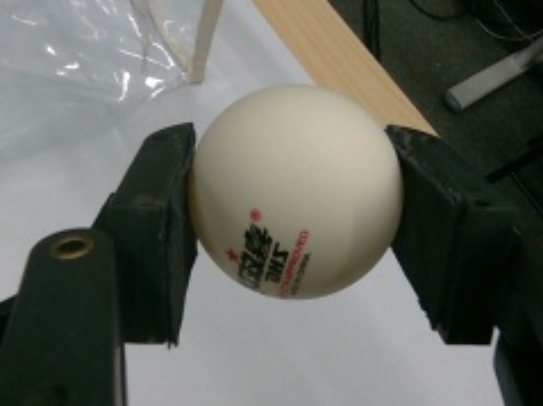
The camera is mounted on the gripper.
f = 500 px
The camera sees the white table tennis ball at a depth of 0.077m.
Edge to edge, the white table tennis ball spans 0.036m.
